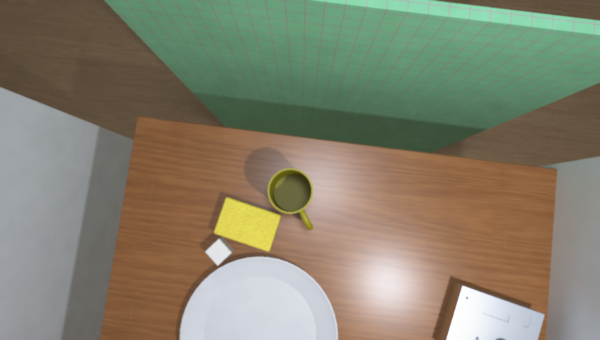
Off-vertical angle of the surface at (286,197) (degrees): 90
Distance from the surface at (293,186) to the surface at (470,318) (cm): 37.7
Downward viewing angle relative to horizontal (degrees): 85
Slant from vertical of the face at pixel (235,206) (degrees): 90
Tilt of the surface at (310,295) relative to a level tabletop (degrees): 25
